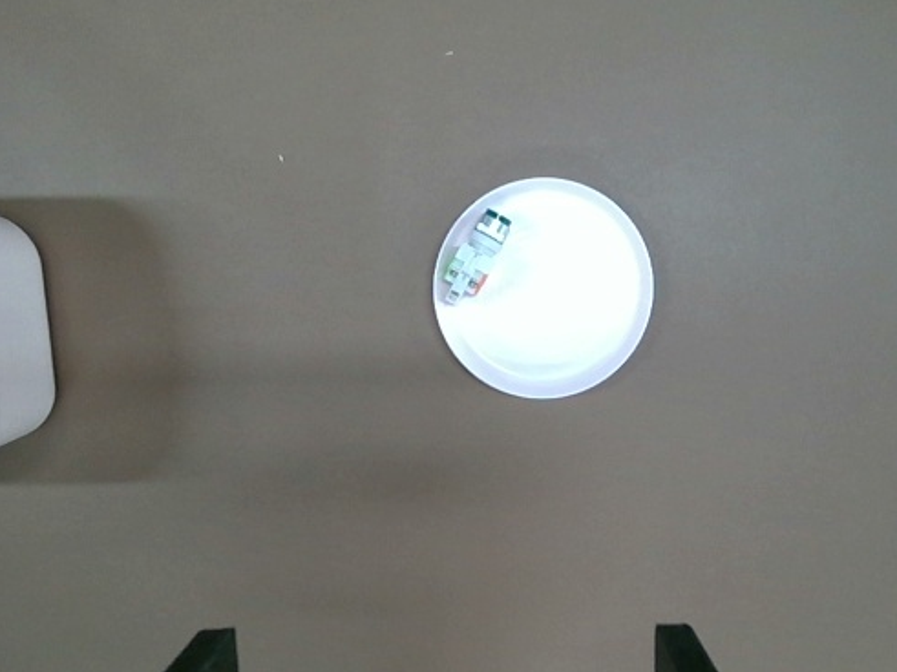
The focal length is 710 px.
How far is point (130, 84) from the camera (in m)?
0.599
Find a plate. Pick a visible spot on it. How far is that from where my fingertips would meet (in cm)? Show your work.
Where the fingertips would meet: pixel (447, 640), depth ~ 16.4 cm
Plate: pixel (559, 311), depth ~ 61.3 cm
Forward = object depth - fingertip depth = 61.3 - 16.4 = 44.9 cm
Right of the fingertips ~ 6.8 cm
Down from the fingertips ~ -12.2 cm
Straight-line distance = sqrt(forward**2 + right**2 + down**2) = sqrt(44.9**2 + 6.8**2 + (-12.2)**2) = 47.0 cm
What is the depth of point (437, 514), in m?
0.646
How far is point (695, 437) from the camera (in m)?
0.627
